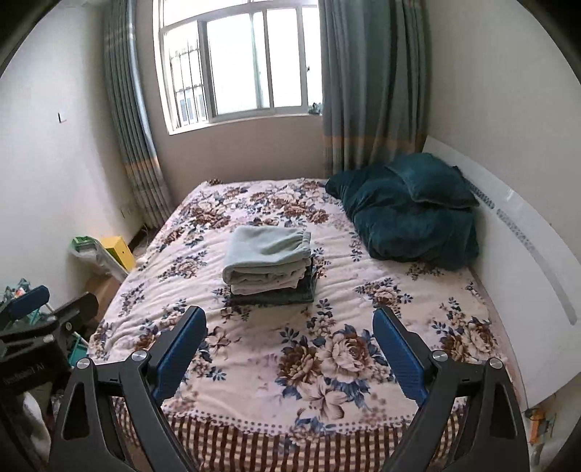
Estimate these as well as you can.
How distant is the point at (343, 83) from the point at (213, 273)?
1. 53.0 centimeters
2. 144.4 centimeters
3. 87.4 centimeters
-> 2
Distance of the point at (259, 181) from camera < 200 centimeters?
1. No
2. Yes
-> 2
Estimate how far from the lens the point at (343, 83) is.
1. 74.3 centimeters
2. 118.9 centimeters
-> 2
How far is the point at (322, 92) from the point at (428, 216)?
1. 239.0 centimeters
2. 109.2 centimeters
3. 522.9 centimeters
4. 49.9 centimeters
-> 2
Depth reading at the point at (213, 273)?
1. 22.7 centimeters
2. 10.9 centimeters
3. 97.6 centimeters
4. 47.0 centimeters
-> 3
Range to the point at (234, 390)?
1. 41.3 centimeters
2. 20.4 centimeters
3. 58.7 centimeters
4. 29.0 centimeters
-> 3
